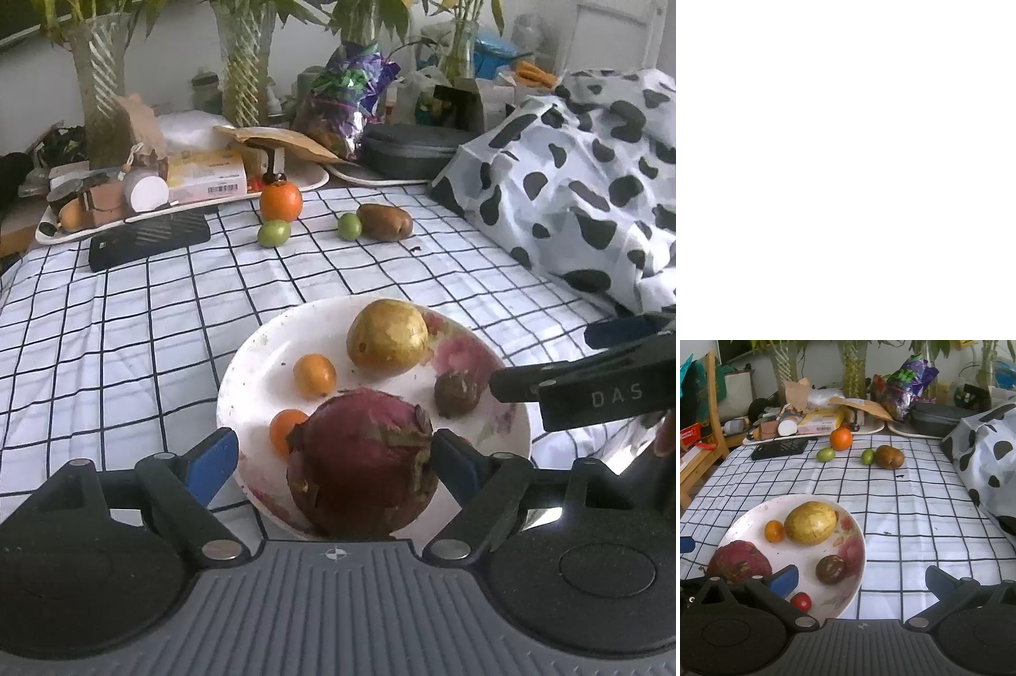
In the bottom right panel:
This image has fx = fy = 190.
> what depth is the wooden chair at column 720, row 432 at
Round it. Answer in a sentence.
From the viewpoint of this photo, the wooden chair at column 720, row 432 is 68 cm away.
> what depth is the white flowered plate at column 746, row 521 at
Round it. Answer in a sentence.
From the viewpoint of this photo, the white flowered plate at column 746, row 521 is 25 cm away.
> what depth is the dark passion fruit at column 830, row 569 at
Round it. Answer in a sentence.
From the viewpoint of this photo, the dark passion fruit at column 830, row 569 is 20 cm away.
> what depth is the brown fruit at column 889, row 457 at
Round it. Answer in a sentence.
From the viewpoint of this photo, the brown fruit at column 889, row 457 is 34 cm away.
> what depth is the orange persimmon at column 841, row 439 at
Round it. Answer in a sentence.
From the viewpoint of this photo, the orange persimmon at column 841, row 439 is 39 cm away.
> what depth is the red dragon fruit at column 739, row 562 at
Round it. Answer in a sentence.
From the viewpoint of this photo, the red dragon fruit at column 739, row 562 is 15 cm away.
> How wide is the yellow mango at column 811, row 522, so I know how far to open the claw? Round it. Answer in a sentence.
The real-world width of the yellow mango at column 811, row 522 is close to 6 cm.
